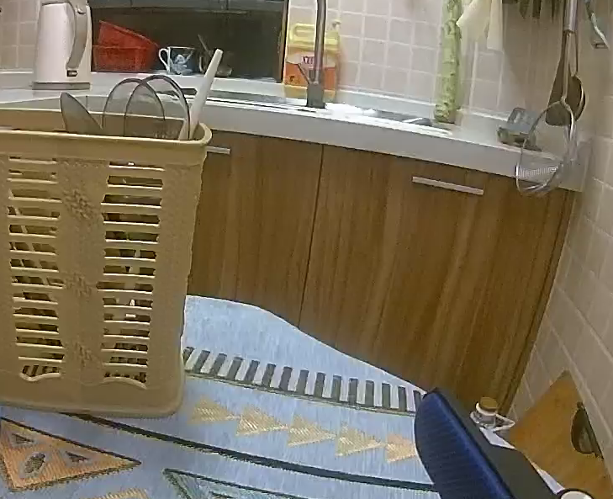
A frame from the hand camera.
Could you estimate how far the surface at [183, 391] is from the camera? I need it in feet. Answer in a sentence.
I'd estimate 0.9 feet.
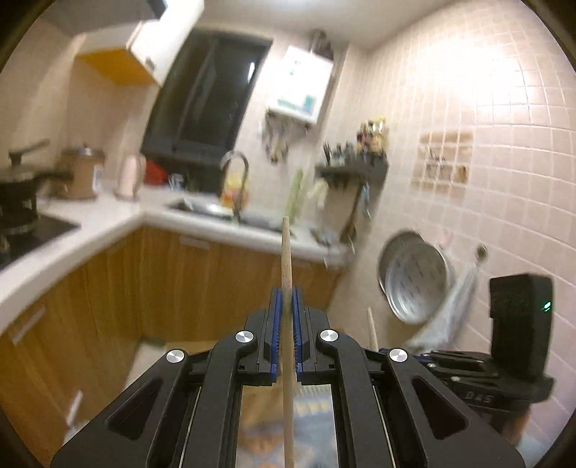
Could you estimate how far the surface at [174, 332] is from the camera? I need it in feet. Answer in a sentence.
I'd estimate 3.4 feet.
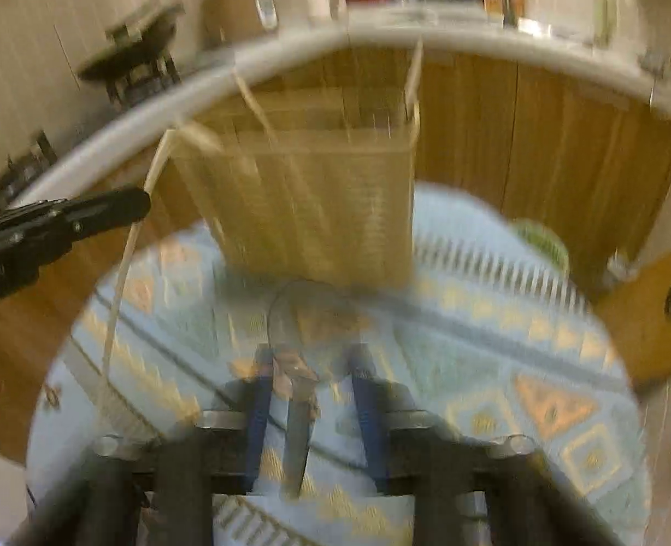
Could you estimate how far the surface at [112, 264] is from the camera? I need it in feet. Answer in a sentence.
I'd estimate 1.8 feet.
